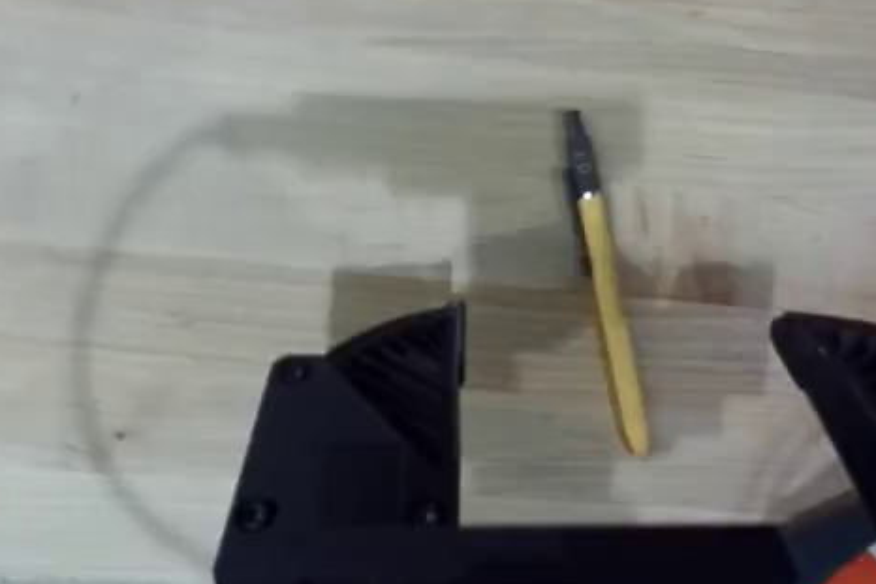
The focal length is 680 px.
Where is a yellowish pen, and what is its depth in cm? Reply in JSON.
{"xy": [610, 312], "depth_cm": 28.2}
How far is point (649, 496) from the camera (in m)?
0.30
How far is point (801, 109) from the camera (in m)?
0.29
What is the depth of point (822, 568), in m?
0.28
